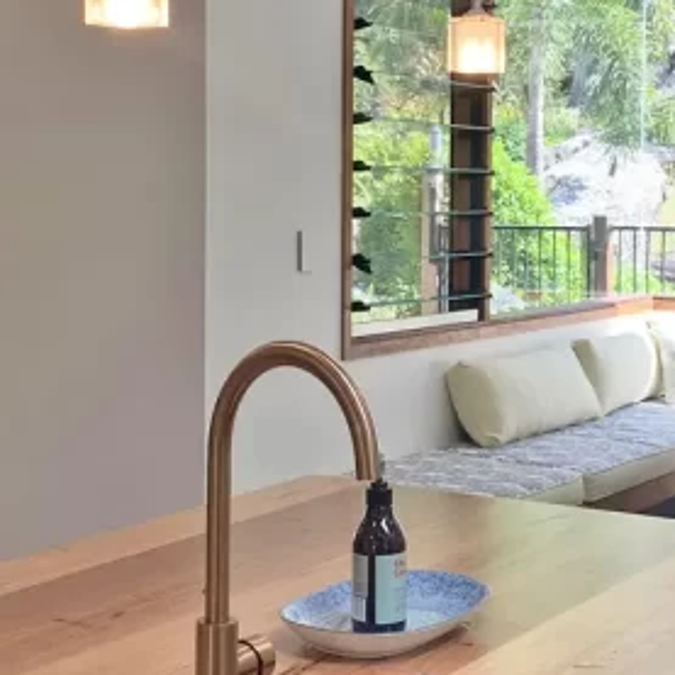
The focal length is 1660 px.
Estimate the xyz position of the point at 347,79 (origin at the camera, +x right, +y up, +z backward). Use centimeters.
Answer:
(3, 77, -492)

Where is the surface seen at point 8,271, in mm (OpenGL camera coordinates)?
(-943, 189, -4732)

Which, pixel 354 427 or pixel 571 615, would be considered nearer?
pixel 354 427

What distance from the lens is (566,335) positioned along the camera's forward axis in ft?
22.0

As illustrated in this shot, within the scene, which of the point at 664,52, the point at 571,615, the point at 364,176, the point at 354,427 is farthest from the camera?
the point at 664,52

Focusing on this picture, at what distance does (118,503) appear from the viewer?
454 cm

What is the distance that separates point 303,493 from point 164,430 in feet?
5.41

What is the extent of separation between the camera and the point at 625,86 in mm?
10550

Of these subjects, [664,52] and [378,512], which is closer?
[378,512]

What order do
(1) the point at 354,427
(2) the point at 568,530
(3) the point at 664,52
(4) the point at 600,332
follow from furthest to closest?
(3) the point at 664,52 > (4) the point at 600,332 > (2) the point at 568,530 > (1) the point at 354,427

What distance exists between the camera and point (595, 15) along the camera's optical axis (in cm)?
1107

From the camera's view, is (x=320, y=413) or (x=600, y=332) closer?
(x=320, y=413)

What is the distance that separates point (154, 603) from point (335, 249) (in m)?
2.88

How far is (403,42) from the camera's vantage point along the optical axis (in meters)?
5.43

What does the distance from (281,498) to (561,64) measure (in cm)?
761

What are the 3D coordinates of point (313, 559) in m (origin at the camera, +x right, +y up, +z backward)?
(-0.03, -0.31, -2.34)

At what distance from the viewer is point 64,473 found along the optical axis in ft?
15.2

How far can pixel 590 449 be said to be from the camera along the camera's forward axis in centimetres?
572

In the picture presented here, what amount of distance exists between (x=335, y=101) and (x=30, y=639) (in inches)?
124

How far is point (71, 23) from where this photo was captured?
14.9ft

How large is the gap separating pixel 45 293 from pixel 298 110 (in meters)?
0.89

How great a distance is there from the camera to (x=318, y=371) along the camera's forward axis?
1548 millimetres

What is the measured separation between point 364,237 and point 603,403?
175cm
